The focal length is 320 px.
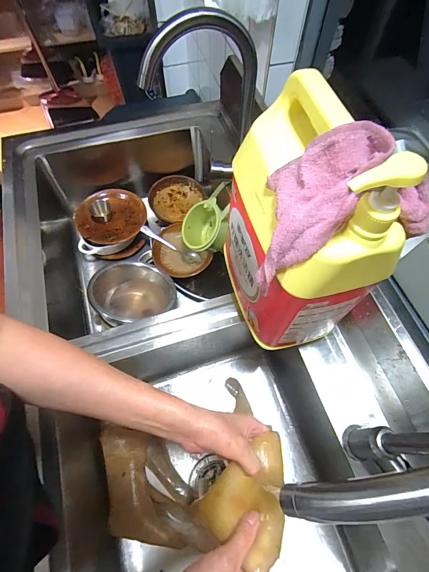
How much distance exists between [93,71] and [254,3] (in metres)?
2.148

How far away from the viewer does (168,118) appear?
2.723 ft

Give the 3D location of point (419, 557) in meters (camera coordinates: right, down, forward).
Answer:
(0.286, 0.377, 0.433)

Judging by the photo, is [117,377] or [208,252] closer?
[117,377]

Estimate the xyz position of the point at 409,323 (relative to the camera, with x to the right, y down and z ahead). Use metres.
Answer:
(0.331, 0.063, 0.524)

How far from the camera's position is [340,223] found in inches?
11.26

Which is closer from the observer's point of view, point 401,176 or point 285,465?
point 401,176

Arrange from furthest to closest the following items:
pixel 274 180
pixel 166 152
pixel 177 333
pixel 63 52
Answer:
pixel 63 52 → pixel 166 152 → pixel 177 333 → pixel 274 180

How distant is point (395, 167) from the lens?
233mm

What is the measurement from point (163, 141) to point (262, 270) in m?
0.741

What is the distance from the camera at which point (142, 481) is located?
2.071 ft

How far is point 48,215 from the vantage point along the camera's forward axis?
91.5cm

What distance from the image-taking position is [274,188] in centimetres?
34.0

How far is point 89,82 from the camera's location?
2299 millimetres

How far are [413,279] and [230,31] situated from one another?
19.22 inches

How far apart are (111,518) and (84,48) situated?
2538 mm

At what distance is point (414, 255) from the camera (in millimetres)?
518

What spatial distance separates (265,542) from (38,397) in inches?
11.44

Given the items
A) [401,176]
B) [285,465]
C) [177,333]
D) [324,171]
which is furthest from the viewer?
[285,465]

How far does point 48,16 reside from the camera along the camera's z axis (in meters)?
2.010

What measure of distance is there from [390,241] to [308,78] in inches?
8.37

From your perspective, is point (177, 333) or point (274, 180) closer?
point (274, 180)

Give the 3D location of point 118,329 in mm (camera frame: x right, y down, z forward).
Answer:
(-169, 77, 576)
